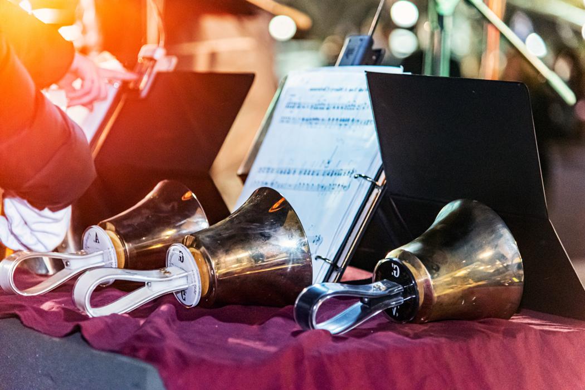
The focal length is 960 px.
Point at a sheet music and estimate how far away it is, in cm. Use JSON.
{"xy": [320, 154], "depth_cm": 109.3}
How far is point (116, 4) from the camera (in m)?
1.534
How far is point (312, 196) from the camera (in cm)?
106.2
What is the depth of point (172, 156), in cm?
132.2
